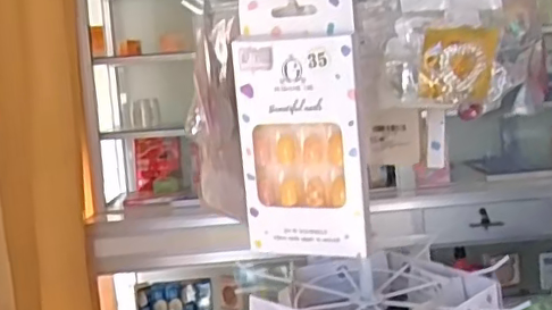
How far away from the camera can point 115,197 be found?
2.157 metres

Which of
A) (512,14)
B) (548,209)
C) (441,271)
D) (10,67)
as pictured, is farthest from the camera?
(548,209)

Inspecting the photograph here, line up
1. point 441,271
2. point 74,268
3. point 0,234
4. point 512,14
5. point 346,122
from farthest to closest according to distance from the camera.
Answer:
point 74,268, point 0,234, point 441,271, point 512,14, point 346,122

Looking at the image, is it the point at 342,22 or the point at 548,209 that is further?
the point at 548,209

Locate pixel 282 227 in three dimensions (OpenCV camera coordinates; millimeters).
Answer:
(4, 40, 363)

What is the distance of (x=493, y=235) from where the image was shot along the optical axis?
72.50 inches

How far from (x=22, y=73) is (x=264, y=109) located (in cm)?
123.3

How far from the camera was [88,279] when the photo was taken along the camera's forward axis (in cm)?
173.5

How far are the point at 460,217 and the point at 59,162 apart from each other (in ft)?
3.553

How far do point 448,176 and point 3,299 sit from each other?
1288mm

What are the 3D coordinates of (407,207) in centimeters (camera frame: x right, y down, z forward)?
(37.9, 15.0, 185.2)

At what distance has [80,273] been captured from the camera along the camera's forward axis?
1.675 meters

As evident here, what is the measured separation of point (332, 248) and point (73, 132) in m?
1.473

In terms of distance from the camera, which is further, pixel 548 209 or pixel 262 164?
pixel 548 209

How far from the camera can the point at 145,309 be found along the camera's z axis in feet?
6.388

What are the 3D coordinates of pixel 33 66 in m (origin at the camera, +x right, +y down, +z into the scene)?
(-0.551, -0.203, 1.486)

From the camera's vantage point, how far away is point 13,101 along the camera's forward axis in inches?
55.82

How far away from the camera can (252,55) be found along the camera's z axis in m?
0.348

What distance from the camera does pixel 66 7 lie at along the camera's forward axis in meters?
1.670

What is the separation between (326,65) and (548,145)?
2.197 metres

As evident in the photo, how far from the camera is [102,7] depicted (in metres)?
2.099

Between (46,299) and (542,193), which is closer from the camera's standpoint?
(46,299)

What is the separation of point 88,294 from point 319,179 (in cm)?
150.5
